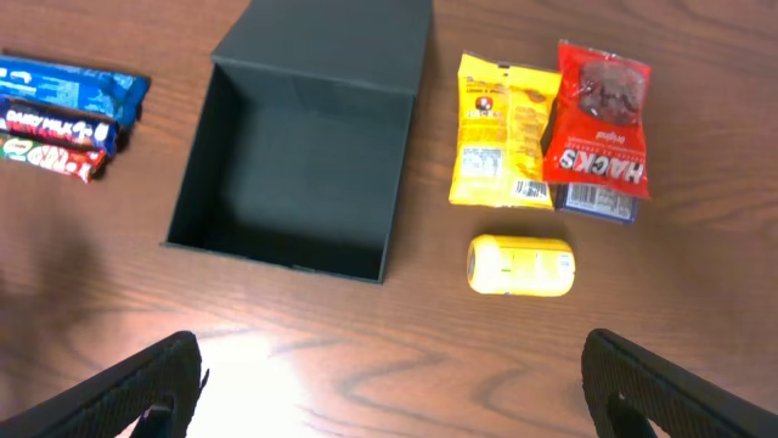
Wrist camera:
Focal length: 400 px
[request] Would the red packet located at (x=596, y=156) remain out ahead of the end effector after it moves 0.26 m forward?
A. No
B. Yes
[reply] B
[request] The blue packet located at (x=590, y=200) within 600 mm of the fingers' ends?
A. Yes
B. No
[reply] A
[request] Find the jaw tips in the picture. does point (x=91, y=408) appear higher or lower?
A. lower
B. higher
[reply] A
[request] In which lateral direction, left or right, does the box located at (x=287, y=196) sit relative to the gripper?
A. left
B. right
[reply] A
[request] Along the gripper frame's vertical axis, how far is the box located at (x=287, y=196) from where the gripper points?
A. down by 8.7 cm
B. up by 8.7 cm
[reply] A
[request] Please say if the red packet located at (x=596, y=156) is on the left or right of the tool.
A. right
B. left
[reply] A
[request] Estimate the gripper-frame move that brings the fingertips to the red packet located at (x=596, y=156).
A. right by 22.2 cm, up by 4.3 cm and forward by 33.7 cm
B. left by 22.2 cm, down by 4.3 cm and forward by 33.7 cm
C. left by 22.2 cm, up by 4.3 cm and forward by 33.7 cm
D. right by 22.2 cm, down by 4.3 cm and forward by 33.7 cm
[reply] D
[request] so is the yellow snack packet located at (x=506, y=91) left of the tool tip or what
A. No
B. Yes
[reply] A
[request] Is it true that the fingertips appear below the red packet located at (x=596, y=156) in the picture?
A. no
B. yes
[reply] B
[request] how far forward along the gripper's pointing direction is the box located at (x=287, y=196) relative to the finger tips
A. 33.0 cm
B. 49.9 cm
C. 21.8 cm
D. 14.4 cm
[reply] A
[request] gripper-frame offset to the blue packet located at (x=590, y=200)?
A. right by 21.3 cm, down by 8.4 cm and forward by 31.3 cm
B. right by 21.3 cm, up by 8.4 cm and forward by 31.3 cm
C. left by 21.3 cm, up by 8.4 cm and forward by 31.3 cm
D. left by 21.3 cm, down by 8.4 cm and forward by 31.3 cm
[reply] A
